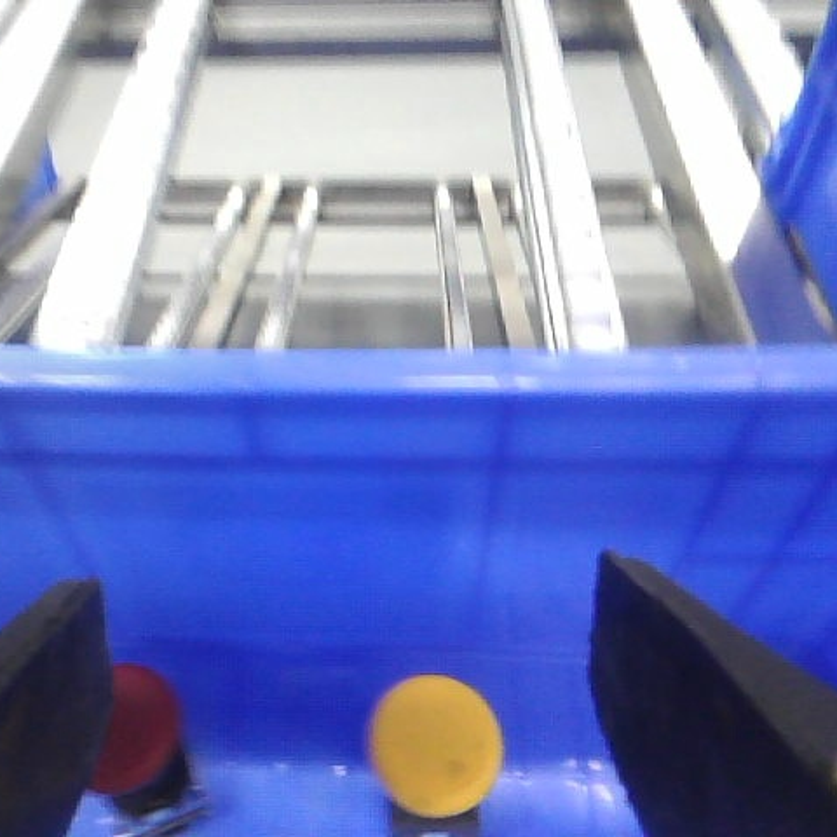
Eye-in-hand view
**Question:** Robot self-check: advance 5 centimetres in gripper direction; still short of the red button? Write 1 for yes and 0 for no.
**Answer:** 1

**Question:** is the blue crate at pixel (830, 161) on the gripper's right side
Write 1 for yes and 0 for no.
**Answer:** 1

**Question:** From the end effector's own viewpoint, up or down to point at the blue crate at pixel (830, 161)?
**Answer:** up

